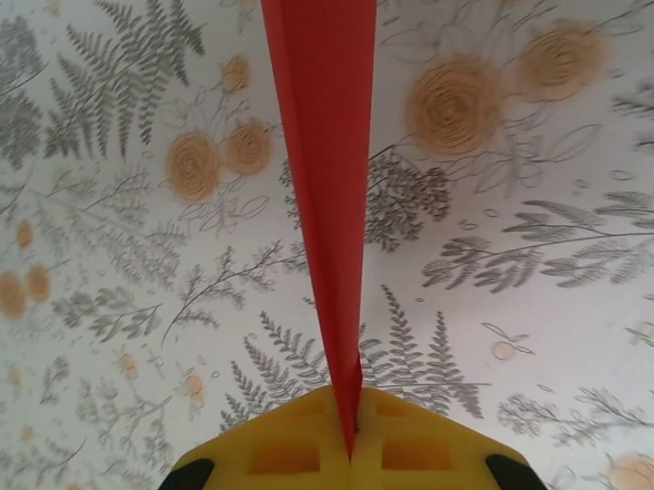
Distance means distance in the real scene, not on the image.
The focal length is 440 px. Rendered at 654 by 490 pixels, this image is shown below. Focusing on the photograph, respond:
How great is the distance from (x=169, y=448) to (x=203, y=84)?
22.5 centimetres

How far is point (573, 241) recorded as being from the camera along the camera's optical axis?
16.4 centimetres

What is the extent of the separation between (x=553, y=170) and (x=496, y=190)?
0.88 inches

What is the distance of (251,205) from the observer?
0.233 metres

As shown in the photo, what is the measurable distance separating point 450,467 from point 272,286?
0.570 ft

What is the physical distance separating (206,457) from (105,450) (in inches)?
12.04

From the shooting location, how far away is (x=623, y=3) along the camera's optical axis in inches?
5.95

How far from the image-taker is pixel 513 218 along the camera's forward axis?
0.174 m

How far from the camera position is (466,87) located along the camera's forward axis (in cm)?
17.8

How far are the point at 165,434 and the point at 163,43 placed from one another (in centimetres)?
24.0

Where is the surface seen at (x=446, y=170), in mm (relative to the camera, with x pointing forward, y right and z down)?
(185, 51, -32)

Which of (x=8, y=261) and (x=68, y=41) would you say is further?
(x=8, y=261)

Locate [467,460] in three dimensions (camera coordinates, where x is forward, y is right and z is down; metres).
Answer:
(0.060, 0.020, 0.031)

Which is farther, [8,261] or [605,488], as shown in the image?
[8,261]

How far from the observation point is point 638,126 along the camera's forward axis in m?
0.152

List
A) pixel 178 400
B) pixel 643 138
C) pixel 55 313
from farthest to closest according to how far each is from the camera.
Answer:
1. pixel 55 313
2. pixel 178 400
3. pixel 643 138

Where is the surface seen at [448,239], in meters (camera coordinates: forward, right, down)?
(0.187, 0.053, -0.002)

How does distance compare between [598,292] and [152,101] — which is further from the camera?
[152,101]

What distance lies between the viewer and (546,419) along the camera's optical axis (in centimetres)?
17.4

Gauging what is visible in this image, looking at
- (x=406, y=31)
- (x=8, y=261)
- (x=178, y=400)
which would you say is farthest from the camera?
(x=8, y=261)

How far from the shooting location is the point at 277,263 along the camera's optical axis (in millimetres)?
228

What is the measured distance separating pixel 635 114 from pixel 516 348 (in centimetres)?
9.9

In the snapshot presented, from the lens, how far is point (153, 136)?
0.262m
